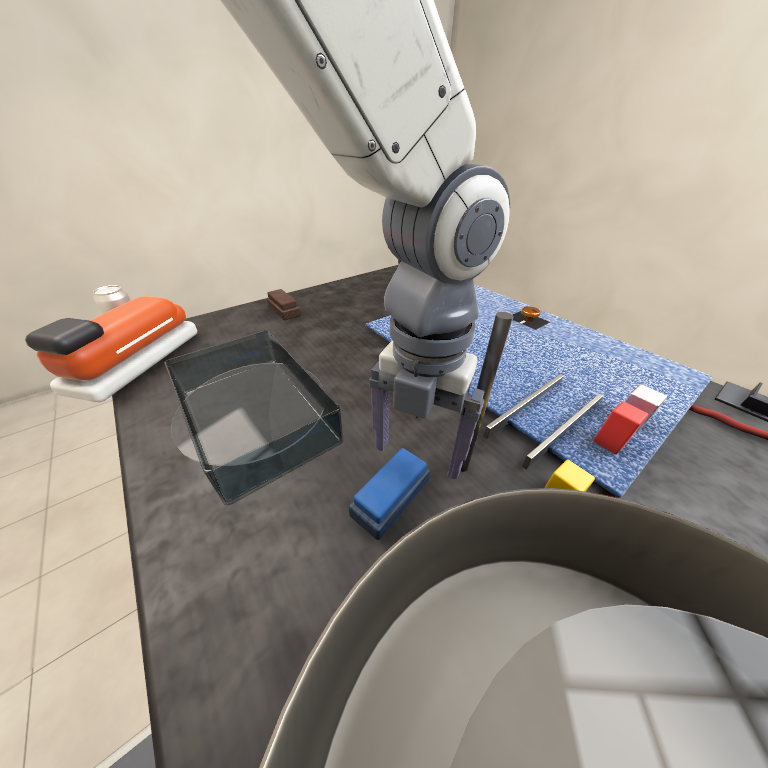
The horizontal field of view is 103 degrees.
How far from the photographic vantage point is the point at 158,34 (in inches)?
53.30

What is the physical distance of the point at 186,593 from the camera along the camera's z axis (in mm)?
319

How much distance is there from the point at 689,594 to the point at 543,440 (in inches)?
8.51

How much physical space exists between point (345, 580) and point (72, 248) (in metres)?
2.124

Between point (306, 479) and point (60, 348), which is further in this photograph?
point (60, 348)

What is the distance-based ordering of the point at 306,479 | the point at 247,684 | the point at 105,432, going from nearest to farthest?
the point at 247,684 < the point at 306,479 < the point at 105,432

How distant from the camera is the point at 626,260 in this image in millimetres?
1814

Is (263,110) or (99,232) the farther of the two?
(263,110)

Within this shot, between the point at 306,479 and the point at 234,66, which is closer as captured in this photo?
the point at 306,479

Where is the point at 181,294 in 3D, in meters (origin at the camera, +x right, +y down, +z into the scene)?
(-1.266, -0.560, 1.908)

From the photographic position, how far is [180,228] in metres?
1.741

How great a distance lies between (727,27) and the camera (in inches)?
49.60

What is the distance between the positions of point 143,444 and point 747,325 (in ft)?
8.090

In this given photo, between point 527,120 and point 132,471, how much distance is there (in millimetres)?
2670

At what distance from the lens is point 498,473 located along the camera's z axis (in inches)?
17.09

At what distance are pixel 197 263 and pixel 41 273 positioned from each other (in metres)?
0.685

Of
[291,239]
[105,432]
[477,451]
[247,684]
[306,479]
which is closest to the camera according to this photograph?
[247,684]

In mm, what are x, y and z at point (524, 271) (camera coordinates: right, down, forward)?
(1073, -859, 2330)

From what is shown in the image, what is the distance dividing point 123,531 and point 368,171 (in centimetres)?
151.4

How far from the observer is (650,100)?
4.925 ft

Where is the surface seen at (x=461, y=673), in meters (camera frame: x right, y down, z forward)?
(0.068, 0.254, 0.268)

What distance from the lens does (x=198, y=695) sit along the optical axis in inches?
10.27

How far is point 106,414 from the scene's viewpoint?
1.596 meters
